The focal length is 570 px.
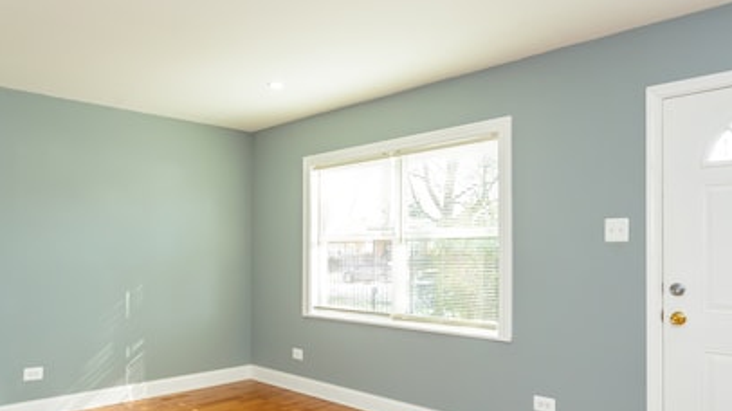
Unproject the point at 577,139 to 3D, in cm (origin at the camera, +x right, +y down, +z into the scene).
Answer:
(130, -40, 368)

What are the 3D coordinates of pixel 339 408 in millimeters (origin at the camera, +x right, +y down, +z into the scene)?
(-232, 1735, 4767)

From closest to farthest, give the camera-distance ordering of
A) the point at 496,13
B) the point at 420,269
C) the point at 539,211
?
the point at 496,13 < the point at 539,211 < the point at 420,269

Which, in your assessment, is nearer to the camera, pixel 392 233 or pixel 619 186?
pixel 619 186

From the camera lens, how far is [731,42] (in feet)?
10.4

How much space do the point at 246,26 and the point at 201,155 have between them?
101 inches

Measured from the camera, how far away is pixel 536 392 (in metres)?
3.74

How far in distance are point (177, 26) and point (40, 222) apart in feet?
7.52

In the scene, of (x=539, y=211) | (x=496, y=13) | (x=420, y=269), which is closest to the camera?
(x=496, y=13)

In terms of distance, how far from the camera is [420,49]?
3697mm

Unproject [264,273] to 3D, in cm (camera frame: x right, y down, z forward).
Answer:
(-107, 71, 581)

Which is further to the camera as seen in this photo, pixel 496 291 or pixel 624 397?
pixel 496 291

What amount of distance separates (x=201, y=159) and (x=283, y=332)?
6.26 feet

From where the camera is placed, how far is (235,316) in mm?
5735

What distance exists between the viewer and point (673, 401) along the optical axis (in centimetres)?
322

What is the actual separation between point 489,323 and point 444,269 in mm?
534

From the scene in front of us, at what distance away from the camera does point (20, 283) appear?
425cm

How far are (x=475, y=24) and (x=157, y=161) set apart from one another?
3.22m

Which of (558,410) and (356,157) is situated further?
(356,157)

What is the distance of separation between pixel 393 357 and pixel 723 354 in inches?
87.8

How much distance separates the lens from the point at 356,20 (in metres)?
3.20

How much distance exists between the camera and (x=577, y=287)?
11.9ft

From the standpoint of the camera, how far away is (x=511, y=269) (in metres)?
3.91
